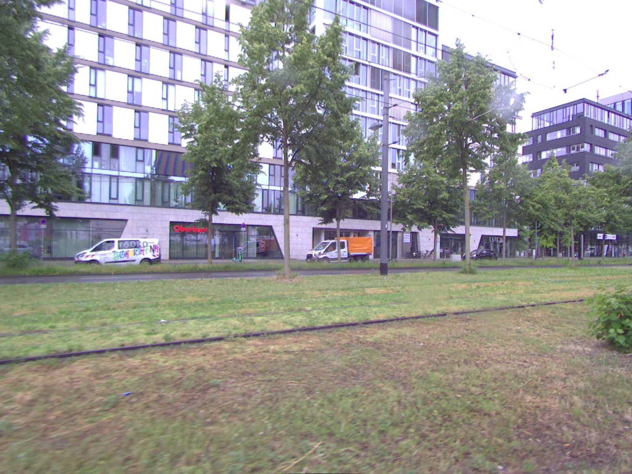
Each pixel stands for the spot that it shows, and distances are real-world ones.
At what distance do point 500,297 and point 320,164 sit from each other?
9.28 metres

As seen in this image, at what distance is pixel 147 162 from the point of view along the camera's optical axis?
36002 mm

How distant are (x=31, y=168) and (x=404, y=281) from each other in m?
20.4

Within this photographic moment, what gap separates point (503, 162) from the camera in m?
38.7

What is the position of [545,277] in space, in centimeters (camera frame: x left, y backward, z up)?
(-944, -1579, -159)

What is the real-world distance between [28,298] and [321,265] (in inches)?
770

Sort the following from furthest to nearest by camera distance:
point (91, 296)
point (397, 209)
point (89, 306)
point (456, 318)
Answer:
point (397, 209) > point (91, 296) > point (89, 306) > point (456, 318)

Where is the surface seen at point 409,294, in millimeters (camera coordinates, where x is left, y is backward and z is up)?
(-2447, -10058, -1442)

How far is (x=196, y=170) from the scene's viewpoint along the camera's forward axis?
72.0 feet

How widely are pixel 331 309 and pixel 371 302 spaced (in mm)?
1285

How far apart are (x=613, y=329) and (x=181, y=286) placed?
10.2 metres

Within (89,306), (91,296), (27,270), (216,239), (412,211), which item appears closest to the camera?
(89,306)

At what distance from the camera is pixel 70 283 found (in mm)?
11648

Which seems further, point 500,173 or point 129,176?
point 500,173

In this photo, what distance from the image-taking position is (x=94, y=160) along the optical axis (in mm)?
33740

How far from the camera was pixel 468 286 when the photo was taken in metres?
11.9

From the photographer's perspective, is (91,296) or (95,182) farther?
(95,182)

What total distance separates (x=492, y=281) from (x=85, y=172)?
3344 cm

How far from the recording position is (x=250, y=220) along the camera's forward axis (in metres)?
40.3

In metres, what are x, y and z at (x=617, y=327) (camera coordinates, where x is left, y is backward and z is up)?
(-3.93, -5.00, -1.14)

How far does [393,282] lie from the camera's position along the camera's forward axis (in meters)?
13.5

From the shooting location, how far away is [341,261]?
94.4ft
